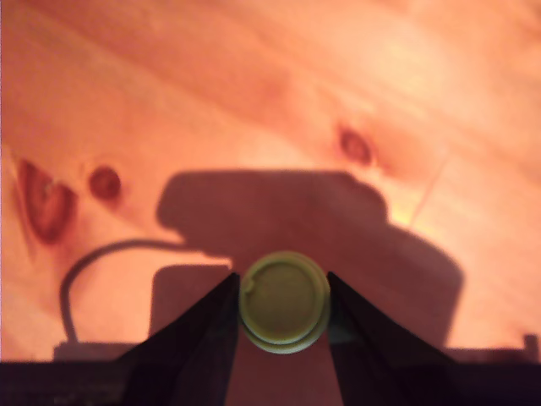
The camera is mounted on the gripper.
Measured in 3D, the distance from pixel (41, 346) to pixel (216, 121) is 11.6 centimetres.
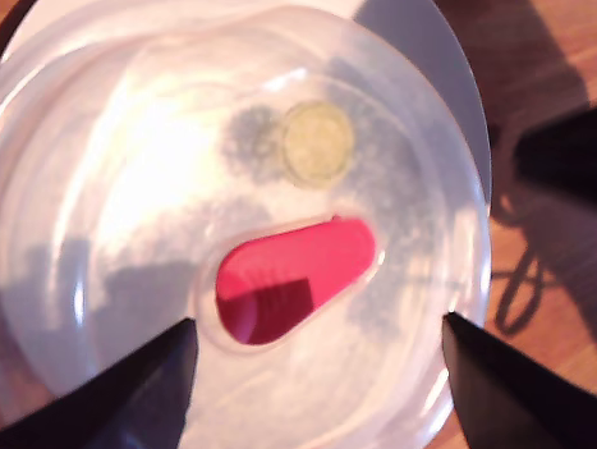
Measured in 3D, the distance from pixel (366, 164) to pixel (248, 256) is 6.8 centimetres.
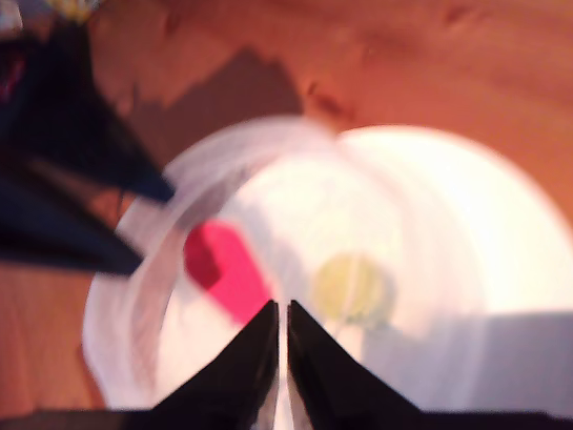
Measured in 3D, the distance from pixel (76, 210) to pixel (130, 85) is 35.2 centimetres.
